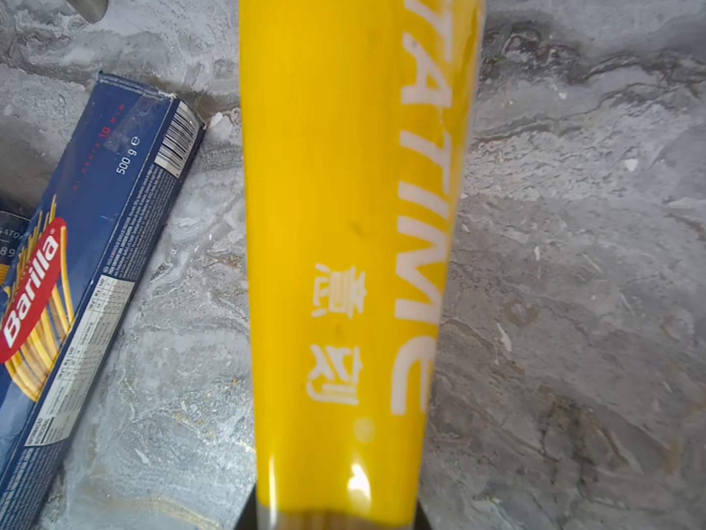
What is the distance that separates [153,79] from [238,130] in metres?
0.091

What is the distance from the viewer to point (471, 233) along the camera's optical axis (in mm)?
179

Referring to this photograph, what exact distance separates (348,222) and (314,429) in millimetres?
34

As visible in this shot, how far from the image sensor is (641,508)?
14.6 cm

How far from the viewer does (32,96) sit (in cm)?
26.2

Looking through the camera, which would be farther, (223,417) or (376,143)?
(223,417)

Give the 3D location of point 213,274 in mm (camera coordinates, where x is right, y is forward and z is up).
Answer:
(-88, 199, -6)

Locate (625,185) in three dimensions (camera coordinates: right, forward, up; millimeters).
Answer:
(129, 172, 35)

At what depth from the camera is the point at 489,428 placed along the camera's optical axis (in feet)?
0.525

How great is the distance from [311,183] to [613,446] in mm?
172

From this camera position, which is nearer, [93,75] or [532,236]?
[532,236]

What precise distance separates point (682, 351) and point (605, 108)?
0.112 m

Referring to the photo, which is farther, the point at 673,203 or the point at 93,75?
the point at 93,75

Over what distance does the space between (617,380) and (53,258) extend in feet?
0.954

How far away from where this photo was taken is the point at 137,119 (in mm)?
186

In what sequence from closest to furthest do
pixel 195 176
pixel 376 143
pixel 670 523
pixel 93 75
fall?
pixel 376 143 → pixel 670 523 → pixel 195 176 → pixel 93 75

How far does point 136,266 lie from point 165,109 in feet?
0.300

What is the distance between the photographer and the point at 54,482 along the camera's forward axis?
18.9 cm

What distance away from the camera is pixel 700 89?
0.175 metres

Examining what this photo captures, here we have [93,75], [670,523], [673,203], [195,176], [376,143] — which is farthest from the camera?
[93,75]

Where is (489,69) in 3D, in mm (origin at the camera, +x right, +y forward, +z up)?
(75, 195, 102)

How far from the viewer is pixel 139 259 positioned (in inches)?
7.75

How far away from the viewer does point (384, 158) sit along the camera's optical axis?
64 mm
